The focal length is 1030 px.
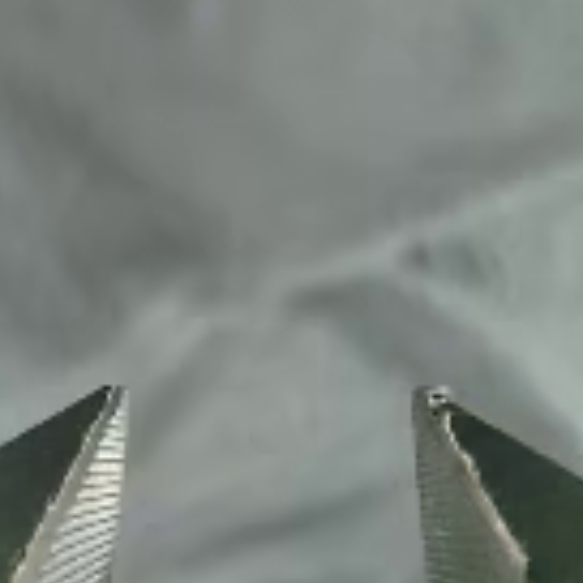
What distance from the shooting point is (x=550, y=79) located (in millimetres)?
252

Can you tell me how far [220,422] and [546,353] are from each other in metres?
0.11

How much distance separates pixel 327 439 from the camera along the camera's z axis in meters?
0.29

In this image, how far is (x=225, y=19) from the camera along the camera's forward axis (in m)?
0.20

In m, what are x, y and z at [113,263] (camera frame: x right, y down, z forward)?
(-0.038, -0.006, 0.218)

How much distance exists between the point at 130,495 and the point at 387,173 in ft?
0.34

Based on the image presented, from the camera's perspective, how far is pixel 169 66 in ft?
0.65

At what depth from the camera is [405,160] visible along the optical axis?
24.3cm

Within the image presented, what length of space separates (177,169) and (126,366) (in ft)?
0.17

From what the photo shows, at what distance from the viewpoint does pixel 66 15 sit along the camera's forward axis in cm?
18.3

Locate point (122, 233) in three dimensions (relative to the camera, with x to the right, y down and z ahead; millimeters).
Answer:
(-35, -12, 215)

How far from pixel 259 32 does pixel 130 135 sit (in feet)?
0.11

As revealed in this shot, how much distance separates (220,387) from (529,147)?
0.325 ft

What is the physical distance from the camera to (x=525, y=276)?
290 mm

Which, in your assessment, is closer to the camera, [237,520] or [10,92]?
[10,92]

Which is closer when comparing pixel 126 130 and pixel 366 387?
pixel 126 130

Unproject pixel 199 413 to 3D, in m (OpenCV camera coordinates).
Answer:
(-0.023, 0.030, 0.256)

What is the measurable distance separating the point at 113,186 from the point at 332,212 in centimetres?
5.6

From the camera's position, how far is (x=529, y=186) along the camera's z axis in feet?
0.89

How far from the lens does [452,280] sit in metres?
0.28
